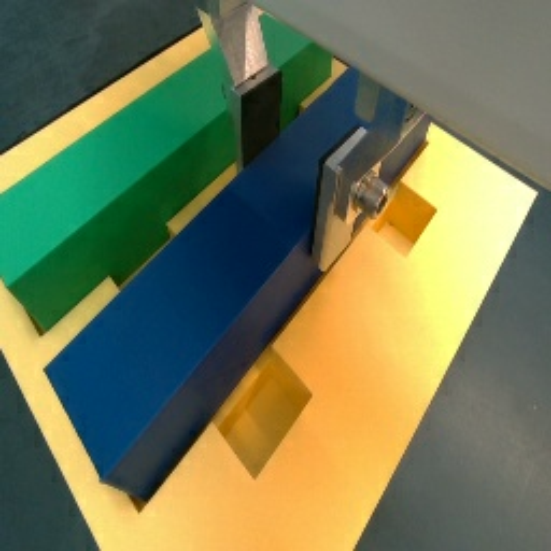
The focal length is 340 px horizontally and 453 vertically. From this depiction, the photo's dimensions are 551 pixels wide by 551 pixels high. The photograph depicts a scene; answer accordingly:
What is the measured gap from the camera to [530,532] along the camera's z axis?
16.0 cm

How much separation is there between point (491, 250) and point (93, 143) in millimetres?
193

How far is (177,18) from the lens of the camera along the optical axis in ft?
1.053

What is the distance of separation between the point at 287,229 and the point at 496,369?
15.3cm

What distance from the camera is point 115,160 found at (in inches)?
5.85

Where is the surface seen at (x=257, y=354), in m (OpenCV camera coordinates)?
(-0.005, 0.023, 0.138)

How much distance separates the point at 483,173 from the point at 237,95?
0.144 metres

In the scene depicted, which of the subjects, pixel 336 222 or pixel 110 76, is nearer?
pixel 336 222

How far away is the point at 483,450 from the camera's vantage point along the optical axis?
0.175 m

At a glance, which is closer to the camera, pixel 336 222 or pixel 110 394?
pixel 110 394

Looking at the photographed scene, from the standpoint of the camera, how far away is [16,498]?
0.162 metres

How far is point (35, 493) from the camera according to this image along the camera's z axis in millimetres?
163

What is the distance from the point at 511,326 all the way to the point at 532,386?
0.029 meters

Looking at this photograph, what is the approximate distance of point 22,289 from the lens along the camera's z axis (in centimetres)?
12.6

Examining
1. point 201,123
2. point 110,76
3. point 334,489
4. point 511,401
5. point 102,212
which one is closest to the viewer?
point 334,489

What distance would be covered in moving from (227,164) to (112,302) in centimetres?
9.5

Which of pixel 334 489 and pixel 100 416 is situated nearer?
pixel 100 416

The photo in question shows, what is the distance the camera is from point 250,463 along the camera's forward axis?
14.9 cm

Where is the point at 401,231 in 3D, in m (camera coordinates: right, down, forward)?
(0.078, -0.021, 0.198)

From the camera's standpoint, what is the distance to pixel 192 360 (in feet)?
0.332

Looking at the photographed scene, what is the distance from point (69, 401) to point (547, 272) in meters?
0.277

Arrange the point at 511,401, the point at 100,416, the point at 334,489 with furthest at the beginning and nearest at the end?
1. the point at 511,401
2. the point at 334,489
3. the point at 100,416

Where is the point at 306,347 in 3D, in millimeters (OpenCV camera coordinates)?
(16, 22, 140)
